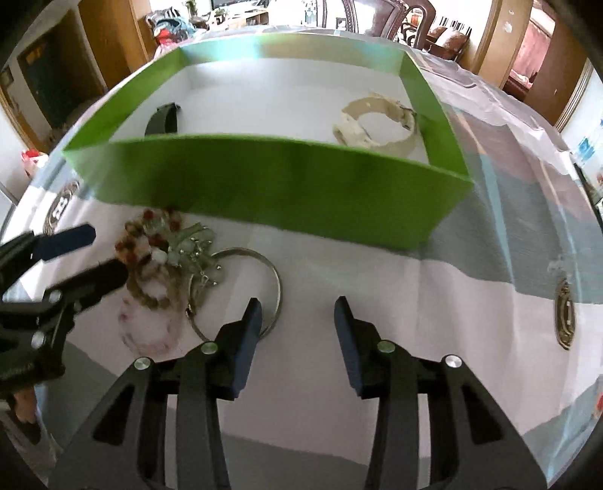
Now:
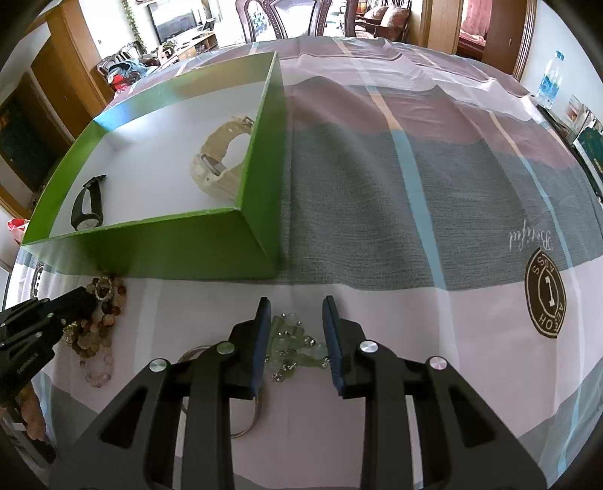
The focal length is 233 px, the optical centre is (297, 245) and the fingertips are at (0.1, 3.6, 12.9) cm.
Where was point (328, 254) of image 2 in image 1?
[450, 241]
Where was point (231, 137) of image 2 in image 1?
[363, 111]
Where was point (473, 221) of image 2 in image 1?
[529, 245]
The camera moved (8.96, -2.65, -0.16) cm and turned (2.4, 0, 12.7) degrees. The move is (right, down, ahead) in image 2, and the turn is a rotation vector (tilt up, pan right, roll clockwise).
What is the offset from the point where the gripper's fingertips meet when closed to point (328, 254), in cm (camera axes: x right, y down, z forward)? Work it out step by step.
In image 1: (450, 241)
Lens distortion: too large to triangulate
Estimated depth ≈ 14.7 cm
Right of the camera = (x - centre x) · depth / focal length = (328 - 297) · 14.7 / 233 = 2.0 cm
Down from the camera = (y - centre y) · depth / focal length = (254 - 245) · 14.7 / 233 = 0.6 cm
Offset = (right, down, depth) - fingertips = (2.0, 0.6, 14.7) - (0.1, 3.6, 12.9) = (1.9, -3.0, 1.8) cm
Would closing now pinch that exact spot? no
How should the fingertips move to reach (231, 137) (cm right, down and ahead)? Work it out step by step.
In image 1: (363, 111)
Lens distortion: too large to triangulate
Estimated depth ≈ 17.6 cm
Right of the camera ≈ -5.6 cm
Down from the camera ≈ -9.1 cm
Offset = (right, down, depth) - fingertips = (-5.6, -9.1, 17.6) - (0.1, 3.6, 12.9) = (-5.7, -12.7, 4.7) cm
Would closing now pinch that exact spot? no
